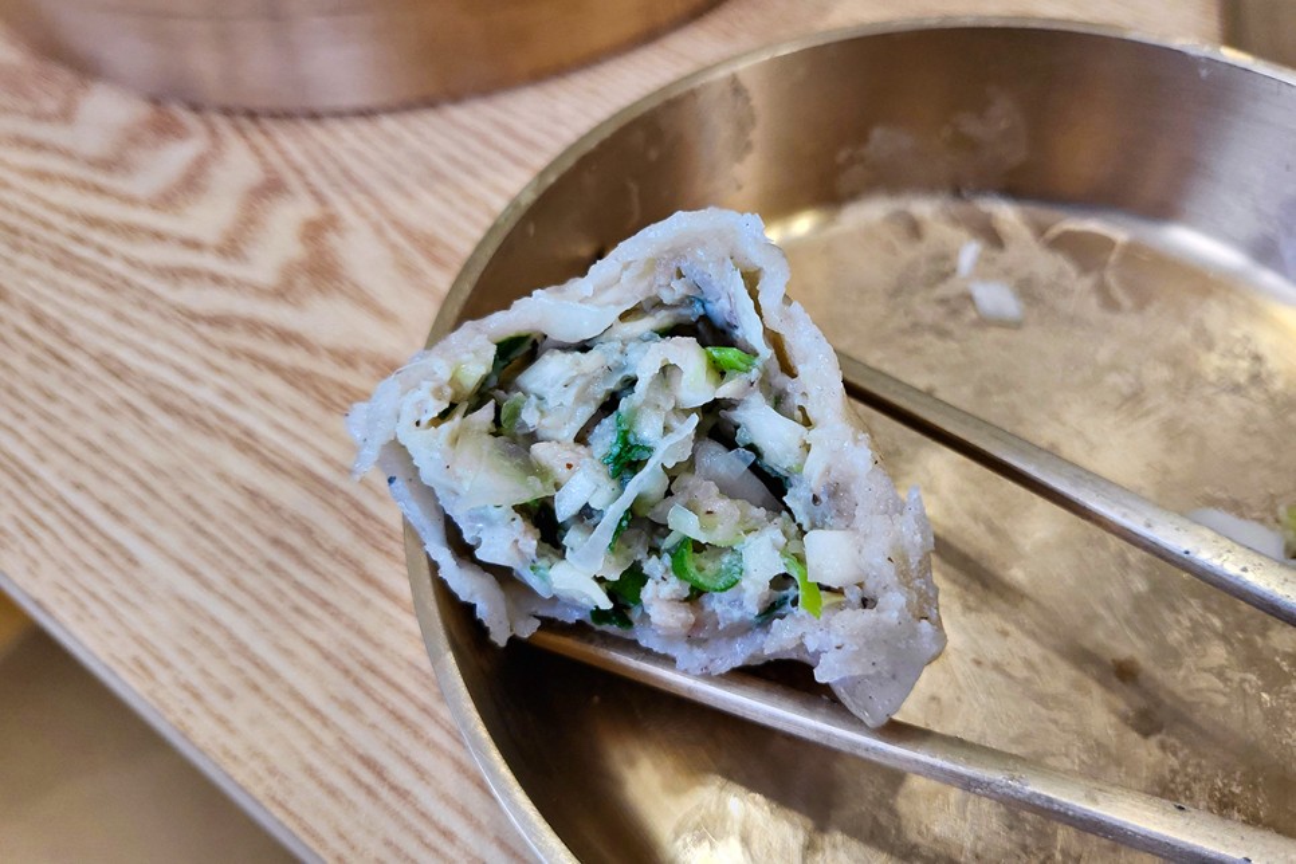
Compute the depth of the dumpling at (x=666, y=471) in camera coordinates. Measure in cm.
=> Its depth is about 11.8 centimetres.
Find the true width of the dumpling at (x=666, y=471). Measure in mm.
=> That'd be about 52 millimetres.
